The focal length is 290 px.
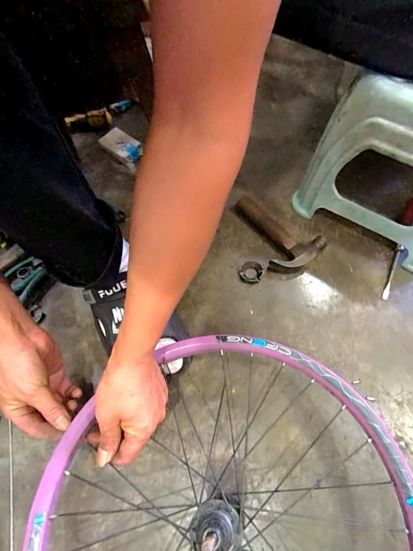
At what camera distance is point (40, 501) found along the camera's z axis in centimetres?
31.5

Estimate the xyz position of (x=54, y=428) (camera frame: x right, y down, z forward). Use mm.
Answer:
(-189, 194, 361)

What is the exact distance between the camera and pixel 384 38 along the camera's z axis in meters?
0.37

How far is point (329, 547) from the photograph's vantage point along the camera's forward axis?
1.043 ft

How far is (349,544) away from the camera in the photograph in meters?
0.32

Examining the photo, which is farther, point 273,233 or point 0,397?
point 273,233

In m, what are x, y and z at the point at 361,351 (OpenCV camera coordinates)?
(0.240, 0.119, 0.429)

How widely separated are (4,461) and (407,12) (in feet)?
2.49

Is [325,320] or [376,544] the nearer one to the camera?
[376,544]

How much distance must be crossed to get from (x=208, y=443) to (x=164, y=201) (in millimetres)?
326

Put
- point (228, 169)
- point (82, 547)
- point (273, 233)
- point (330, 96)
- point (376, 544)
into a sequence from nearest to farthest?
1. point (228, 169)
2. point (376, 544)
3. point (82, 547)
4. point (273, 233)
5. point (330, 96)

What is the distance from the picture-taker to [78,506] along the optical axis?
0.37m

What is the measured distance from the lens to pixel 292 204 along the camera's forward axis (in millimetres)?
569

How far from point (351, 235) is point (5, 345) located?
554mm

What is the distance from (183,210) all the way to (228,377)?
27.2 centimetres

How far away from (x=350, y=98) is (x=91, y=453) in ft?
1.98

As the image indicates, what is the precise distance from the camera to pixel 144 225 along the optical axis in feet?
0.91

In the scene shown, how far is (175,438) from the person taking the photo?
39.6 centimetres

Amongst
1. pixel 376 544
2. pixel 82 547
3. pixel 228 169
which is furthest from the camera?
pixel 82 547

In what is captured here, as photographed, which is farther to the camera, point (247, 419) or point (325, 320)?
point (325, 320)

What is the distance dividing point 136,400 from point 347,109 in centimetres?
46.4

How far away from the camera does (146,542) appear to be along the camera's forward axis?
13.64 inches

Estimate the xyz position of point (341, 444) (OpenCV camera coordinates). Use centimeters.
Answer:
(18.6, 23.1, 37.0)
